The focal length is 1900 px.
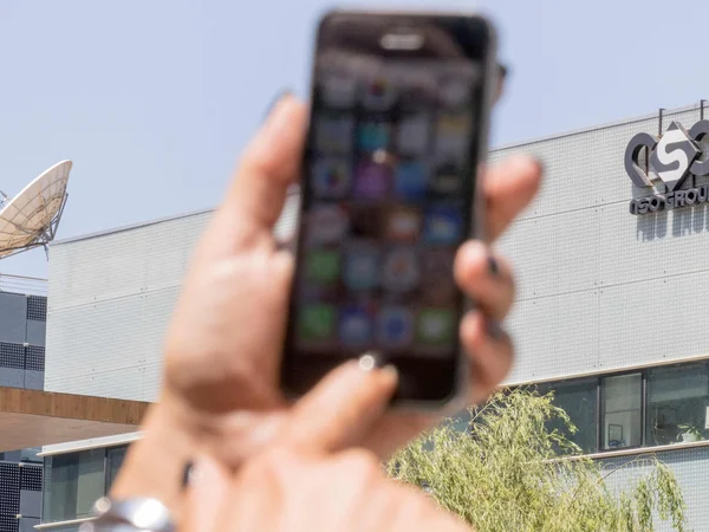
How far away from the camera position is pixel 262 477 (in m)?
2.47

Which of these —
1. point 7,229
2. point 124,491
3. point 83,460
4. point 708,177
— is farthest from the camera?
point 7,229

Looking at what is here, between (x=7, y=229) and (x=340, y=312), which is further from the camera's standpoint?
(x=7, y=229)

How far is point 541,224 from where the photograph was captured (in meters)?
32.2

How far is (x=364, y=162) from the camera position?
8.80 feet

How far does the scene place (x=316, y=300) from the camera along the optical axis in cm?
263

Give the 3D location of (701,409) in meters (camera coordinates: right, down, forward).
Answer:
(5.38, 2.23, 29.52)

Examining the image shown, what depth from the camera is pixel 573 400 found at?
3141cm

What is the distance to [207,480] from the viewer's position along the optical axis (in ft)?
8.50

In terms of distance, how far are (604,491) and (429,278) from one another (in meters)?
23.2

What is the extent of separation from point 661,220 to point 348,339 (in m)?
28.2

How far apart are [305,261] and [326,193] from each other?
0.11 m

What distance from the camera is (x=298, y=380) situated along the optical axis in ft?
8.64

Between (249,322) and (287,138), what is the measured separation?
0.27 m

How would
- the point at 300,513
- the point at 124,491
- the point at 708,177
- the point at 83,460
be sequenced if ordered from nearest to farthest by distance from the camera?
the point at 300,513, the point at 124,491, the point at 708,177, the point at 83,460

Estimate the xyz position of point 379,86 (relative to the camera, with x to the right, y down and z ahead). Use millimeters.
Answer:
(36, -256, 2723)

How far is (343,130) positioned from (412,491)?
20.7 inches

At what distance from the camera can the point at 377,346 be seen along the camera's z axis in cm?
260

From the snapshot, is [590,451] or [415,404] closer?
[415,404]

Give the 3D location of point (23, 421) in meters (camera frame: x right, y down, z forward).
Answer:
(-5.76, 2.70, 33.09)

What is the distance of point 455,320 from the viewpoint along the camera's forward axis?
8.53ft

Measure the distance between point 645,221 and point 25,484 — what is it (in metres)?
31.2

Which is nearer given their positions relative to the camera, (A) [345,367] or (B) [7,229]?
(A) [345,367]
